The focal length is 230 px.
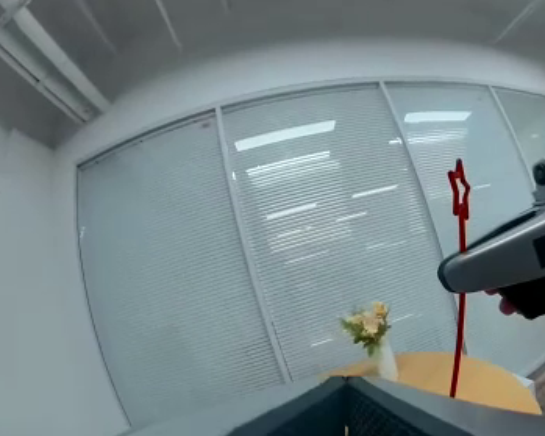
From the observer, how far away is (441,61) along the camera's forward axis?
5.065 feet

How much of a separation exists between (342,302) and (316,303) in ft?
0.48

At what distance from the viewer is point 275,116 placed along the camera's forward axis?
4.927 ft

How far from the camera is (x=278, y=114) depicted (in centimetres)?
150.3

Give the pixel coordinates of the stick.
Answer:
[461,336]

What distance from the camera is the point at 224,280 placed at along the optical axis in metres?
1.29

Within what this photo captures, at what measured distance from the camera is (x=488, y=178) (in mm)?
1236

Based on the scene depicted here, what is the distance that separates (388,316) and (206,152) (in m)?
1.45

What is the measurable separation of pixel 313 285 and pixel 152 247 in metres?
0.96

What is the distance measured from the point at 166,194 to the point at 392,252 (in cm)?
137.9

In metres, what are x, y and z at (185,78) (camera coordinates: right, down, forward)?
(-0.665, -1.008, 1.685)

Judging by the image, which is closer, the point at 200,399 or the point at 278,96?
the point at 200,399

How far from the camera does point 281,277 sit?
1.25 metres

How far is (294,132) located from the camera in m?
1.46

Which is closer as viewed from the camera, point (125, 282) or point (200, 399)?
point (200, 399)

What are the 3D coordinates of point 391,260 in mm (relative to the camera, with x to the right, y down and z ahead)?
(658, 225, 1187)

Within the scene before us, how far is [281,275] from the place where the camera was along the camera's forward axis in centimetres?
124.7
